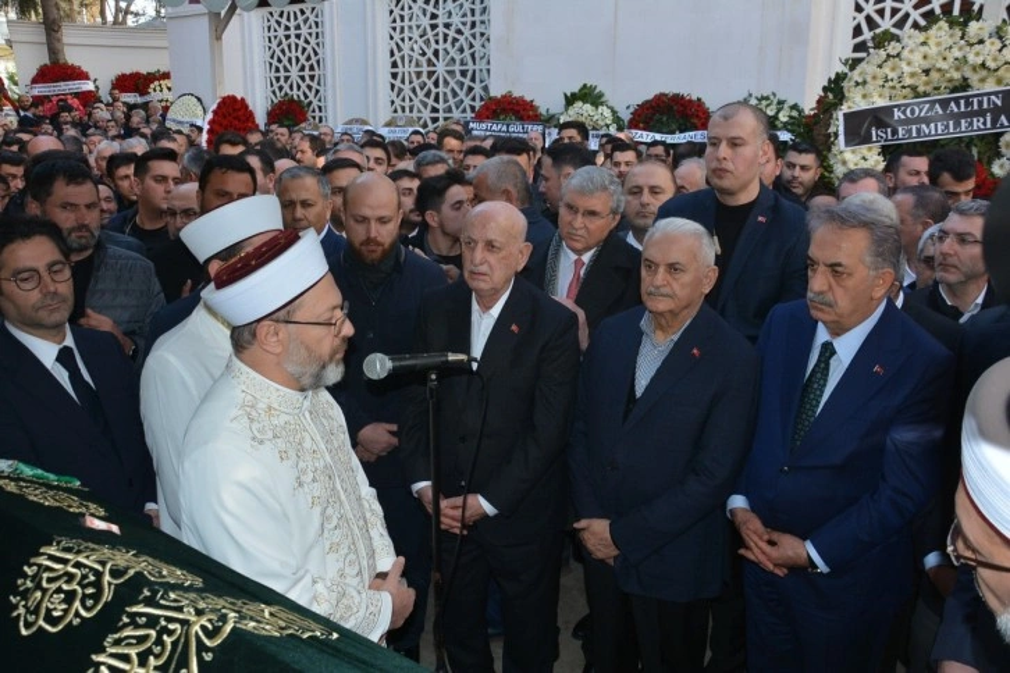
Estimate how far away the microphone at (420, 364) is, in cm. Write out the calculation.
Edges: (362, 367), (476, 366)
Real size across the view ≈ 35.2 cm
Apparent size = √((476 − 362)² + (367 − 366)²) = 114 px
Focal length ≈ 910 px
Depth = focal length × real size ÷ apparent size = 910 × 35.2 ÷ 114 = 281.0 cm
